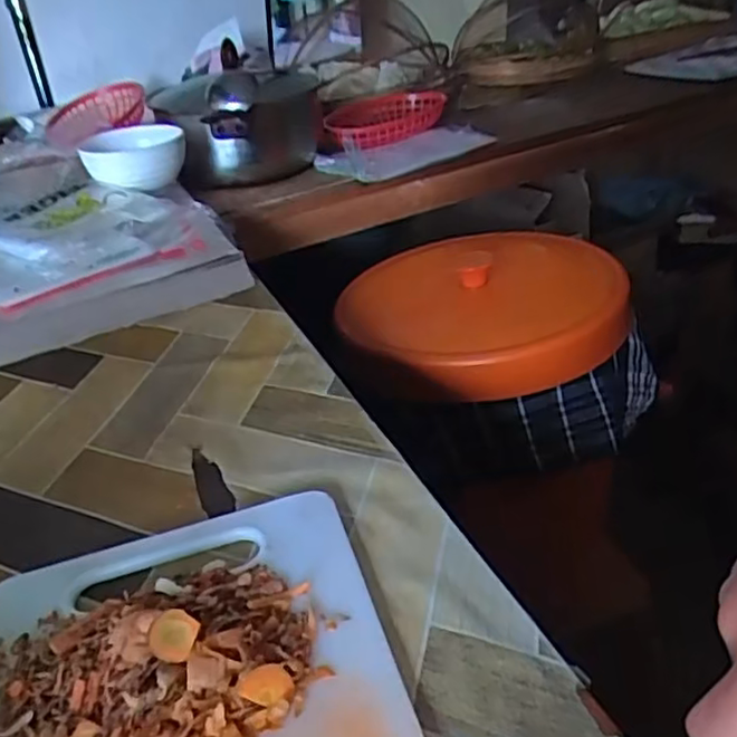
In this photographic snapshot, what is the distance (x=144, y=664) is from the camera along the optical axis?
0.333 m

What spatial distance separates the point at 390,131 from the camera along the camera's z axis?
1055 mm

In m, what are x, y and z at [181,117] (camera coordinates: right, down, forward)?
(-0.238, -0.319, 0.918)

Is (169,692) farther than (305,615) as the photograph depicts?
No

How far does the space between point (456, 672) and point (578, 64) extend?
1.247 metres

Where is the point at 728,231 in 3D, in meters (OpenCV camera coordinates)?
(0.818, -0.311, 1.636)

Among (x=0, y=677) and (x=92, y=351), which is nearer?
(x=0, y=677)

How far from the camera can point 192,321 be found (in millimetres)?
664

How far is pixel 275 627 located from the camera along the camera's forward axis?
0.355 m

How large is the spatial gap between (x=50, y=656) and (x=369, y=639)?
0.516 feet

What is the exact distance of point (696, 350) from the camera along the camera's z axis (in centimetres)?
144.4

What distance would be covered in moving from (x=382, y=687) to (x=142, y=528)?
0.642 ft

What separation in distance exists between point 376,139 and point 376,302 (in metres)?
0.292

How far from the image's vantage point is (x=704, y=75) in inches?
48.82

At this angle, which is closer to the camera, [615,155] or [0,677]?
[0,677]

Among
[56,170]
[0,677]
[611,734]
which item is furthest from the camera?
[56,170]

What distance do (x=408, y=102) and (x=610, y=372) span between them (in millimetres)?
636

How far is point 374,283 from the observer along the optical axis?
2.975ft

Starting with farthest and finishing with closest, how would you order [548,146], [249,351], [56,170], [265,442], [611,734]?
[548,146] > [56,170] > [249,351] > [265,442] > [611,734]

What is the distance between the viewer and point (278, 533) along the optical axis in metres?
0.410

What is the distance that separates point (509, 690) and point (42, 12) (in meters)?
1.655

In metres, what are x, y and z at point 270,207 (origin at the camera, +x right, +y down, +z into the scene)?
(-0.126, -0.208, 0.927)

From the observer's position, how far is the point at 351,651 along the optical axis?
0.344 m
